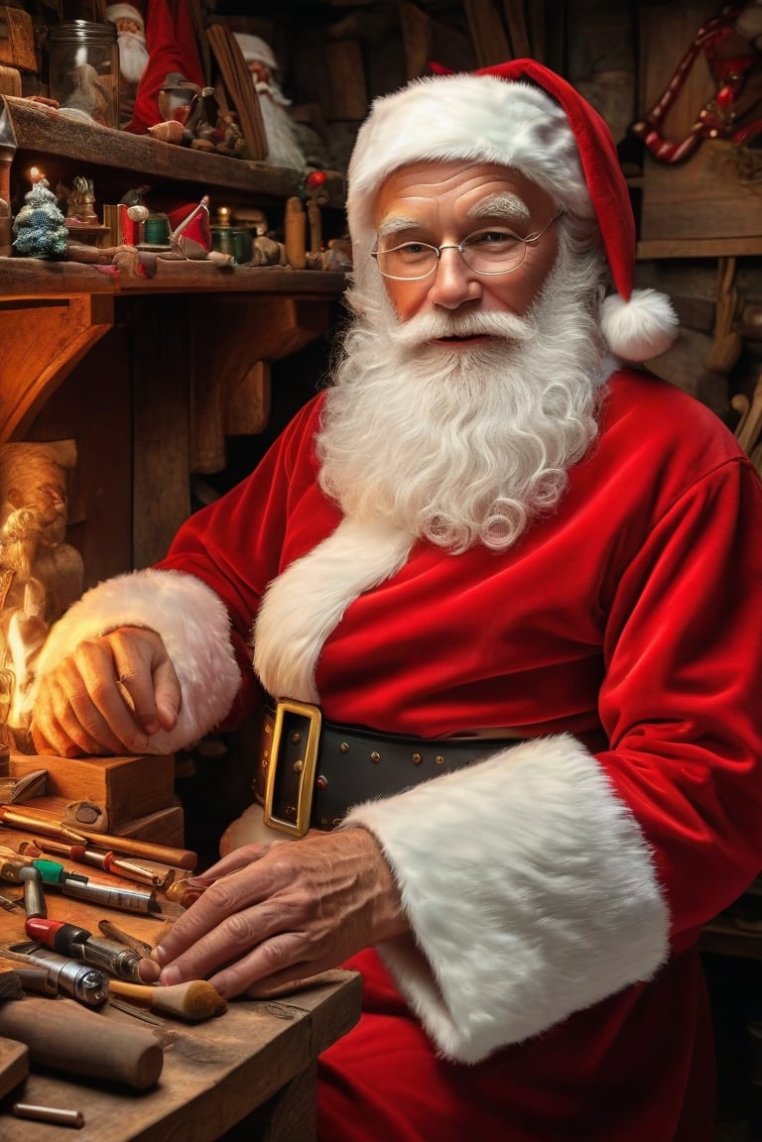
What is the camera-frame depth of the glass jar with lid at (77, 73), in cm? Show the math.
Edge pixels: (96, 22), (97, 122)
True size parallel to the image plane ≈ 16.2 cm
Apparent size = sqrt((97 - 96)^2 + (122 - 22)^2) = 100 px
Focal length ≈ 1280 px
Depth = focal length * true size / apparent size = 1280 * 16.2 / 100 = 207.4 cm
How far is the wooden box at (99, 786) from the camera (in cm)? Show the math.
Edge pixels: (17, 802), (178, 806)
True size parallel to the image plane ≈ 23.7 cm
Apparent size = sqrt((178 - 17)^2 + (806 - 802)^2) = 161 px
Depth = focal length * true size / apparent size = 1280 * 23.7 / 161 = 188.4 cm
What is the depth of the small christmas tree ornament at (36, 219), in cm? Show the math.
Edge pixels: (42, 178), (42, 259)
True size parallel to the image plane ≈ 10.8 cm
Apparent size = 259 - 178 = 81 px
Depth = focal length * true size / apparent size = 1280 * 10.8 / 81 = 170.7 cm
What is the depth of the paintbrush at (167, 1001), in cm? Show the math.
Edge pixels: (111, 995), (221, 997)
True size parallel to the image plane ≈ 10.8 cm
Apparent size = sqrt((221 - 111)^2 + (997 - 995)^2) = 110 px
Depth = focal length * true size / apparent size = 1280 * 10.8 / 110 = 125.7 cm
